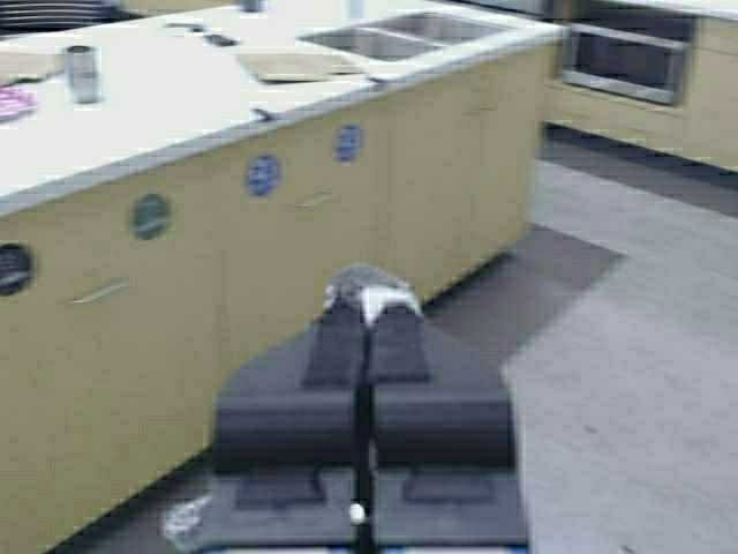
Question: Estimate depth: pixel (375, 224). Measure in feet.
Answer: approx. 6.2 ft

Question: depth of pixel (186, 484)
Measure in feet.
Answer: approx. 5.4 ft

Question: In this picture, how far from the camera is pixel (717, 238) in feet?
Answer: approx. 9.2 ft

